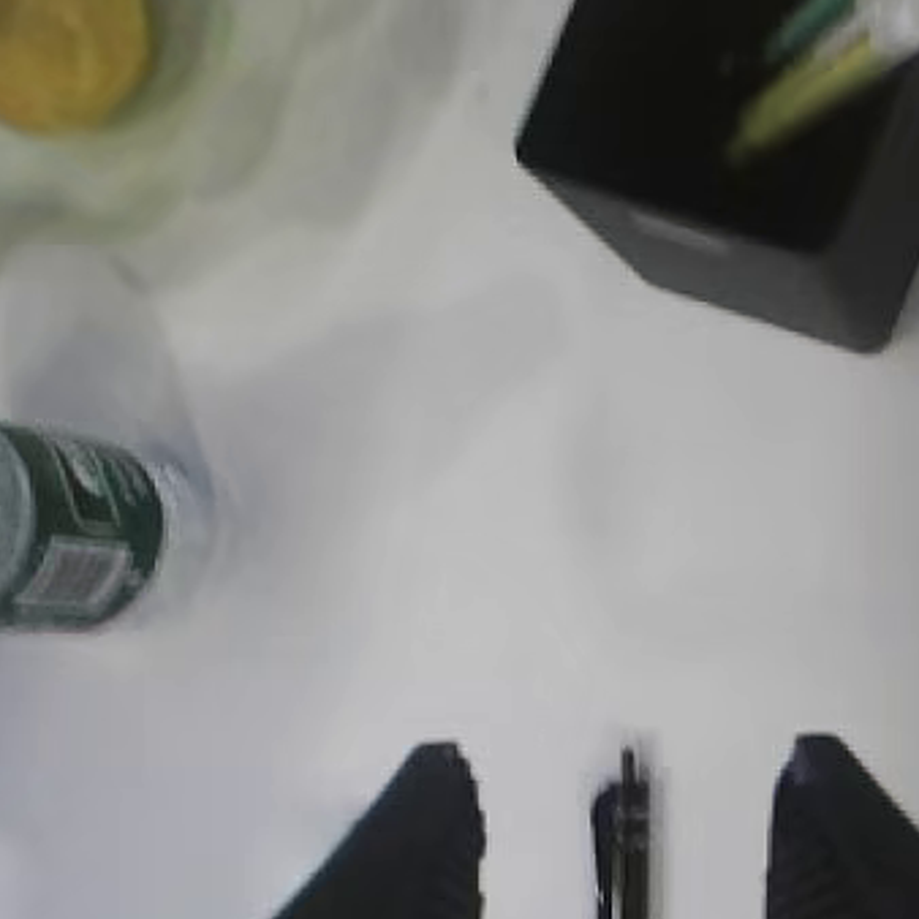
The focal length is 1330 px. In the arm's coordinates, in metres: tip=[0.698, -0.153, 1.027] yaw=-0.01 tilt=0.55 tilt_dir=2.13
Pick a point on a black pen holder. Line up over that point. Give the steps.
Black pen holder: pixel (803, 237)
Going straight down, the gripper lands at: (878, 615)
Offset right in the image ≈ -0.005 m
Offset up in the image ≈ 0.081 m
Image right, in the arm's axes = (cos(yaw), sin(yaw)) = (cos(-0.01), sin(-0.01)) = (1.000, -0.010)
Image up, in the arm's axes = (-sin(yaw), cos(yaw)) = (0.010, 1.000)
Move = offset right × image right + offset up × image up = -0.005 × (1.000, -0.010) + 0.081 × (0.010, 1.000) = (-0.004, 0.081) m
Target = tip + move = (0.698, -0.153) + (-0.004, 0.081) = (0.694, -0.072) m
Distance to move = √((-0.004)² + 0.081²) = 0.081 m
Lined up before the move (within 0.02 m)? 0.081 ≥ 0.02, so no
